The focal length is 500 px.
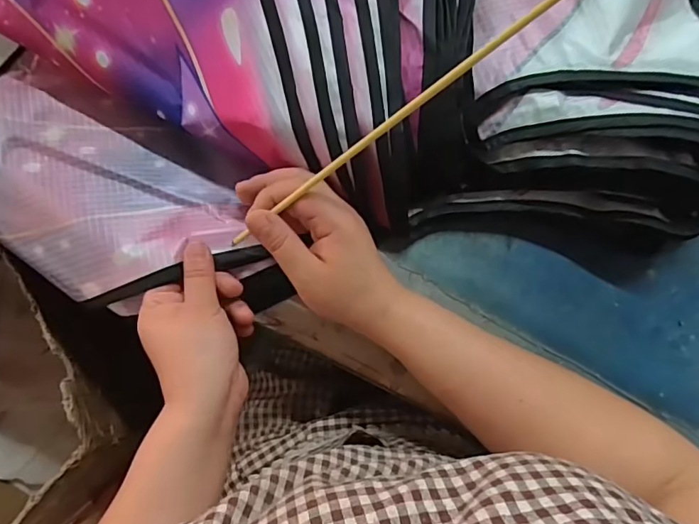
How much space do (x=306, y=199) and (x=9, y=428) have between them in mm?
995

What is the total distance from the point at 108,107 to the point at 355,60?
21.6 centimetres

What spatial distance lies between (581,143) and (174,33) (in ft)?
1.03

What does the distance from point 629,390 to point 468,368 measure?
6.77 inches

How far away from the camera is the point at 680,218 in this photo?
1.272 feet

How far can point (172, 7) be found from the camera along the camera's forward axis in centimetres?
36.9

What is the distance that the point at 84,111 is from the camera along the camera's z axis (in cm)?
41.2

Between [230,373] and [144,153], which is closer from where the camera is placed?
[230,373]

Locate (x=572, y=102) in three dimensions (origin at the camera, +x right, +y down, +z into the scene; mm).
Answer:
(163, -117, 371)

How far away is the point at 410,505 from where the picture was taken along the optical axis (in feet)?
0.74

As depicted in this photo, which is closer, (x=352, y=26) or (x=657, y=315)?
(x=352, y=26)

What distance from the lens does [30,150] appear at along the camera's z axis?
0.39 metres

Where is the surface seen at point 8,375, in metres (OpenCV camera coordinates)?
(-0.711, 0.237, 1.014)

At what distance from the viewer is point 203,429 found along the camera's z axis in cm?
33.3

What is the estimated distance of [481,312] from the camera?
1.382ft

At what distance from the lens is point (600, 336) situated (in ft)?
1.39

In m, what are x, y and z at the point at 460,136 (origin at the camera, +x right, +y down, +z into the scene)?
(0.083, -0.094, 0.377)

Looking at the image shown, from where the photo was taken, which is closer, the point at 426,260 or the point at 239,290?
the point at 239,290

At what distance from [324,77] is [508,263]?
216 millimetres

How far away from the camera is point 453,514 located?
0.23 metres

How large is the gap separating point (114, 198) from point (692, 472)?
43.9 centimetres
